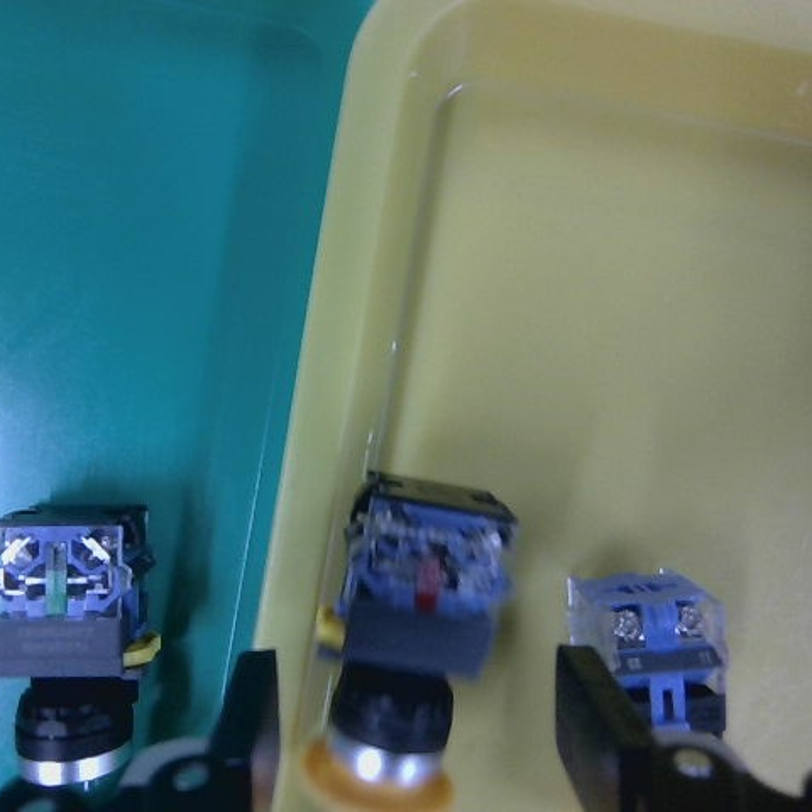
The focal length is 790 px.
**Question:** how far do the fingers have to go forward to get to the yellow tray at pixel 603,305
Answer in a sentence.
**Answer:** Measured along the approach axis, the fingertips are short of the yellow tray at pixel 603,305 by 70 millimetres.

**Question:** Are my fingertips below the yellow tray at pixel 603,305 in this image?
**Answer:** Yes.

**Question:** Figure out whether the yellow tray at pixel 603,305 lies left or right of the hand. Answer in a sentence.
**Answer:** With the gripper as reference, the yellow tray at pixel 603,305 sits to the right.

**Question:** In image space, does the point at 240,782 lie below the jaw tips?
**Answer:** Yes.

